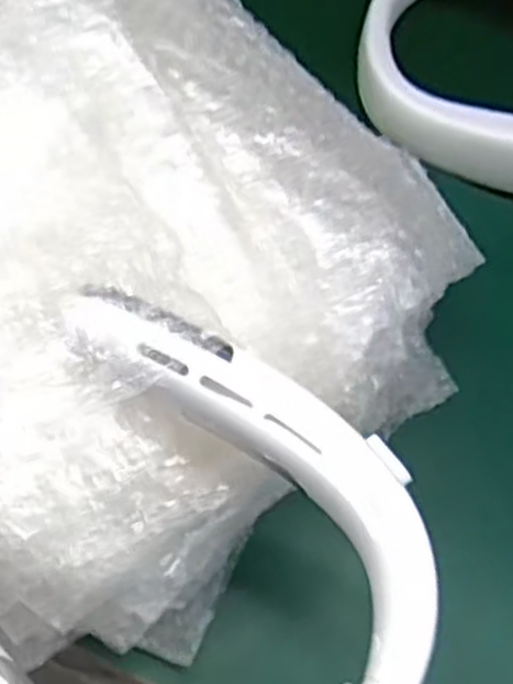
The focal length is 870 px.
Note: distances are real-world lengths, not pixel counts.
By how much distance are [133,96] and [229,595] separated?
26.9 cm

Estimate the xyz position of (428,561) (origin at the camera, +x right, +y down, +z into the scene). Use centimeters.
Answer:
(5.9, 7.5, 29.0)

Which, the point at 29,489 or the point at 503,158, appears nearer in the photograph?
the point at 29,489

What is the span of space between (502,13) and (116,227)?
447 millimetres

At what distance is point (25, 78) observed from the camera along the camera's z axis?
0.391m

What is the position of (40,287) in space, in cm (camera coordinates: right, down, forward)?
(-8.1, -1.9, 32.8)

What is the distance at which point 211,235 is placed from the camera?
0.395 metres

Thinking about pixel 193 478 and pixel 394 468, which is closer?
pixel 394 468

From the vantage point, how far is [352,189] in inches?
15.93

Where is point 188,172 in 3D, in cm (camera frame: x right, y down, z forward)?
(-3.1, -7.2, 40.3)

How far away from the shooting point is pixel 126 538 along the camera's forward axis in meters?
0.381

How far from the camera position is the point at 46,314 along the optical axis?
0.321 m

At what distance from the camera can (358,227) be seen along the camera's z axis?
395 mm

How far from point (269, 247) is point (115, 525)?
14.2 centimetres

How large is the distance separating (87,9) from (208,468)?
21.8cm

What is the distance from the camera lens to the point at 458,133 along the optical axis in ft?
1.983

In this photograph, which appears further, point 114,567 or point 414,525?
point 114,567

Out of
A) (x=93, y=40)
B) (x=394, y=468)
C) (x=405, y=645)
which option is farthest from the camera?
(x=93, y=40)

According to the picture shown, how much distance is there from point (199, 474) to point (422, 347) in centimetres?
20.7

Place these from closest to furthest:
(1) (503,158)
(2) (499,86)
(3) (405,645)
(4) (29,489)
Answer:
(3) (405,645)
(4) (29,489)
(1) (503,158)
(2) (499,86)

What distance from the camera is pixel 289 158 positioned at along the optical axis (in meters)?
0.413

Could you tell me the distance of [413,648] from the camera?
282 millimetres

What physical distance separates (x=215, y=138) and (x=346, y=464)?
17.9cm
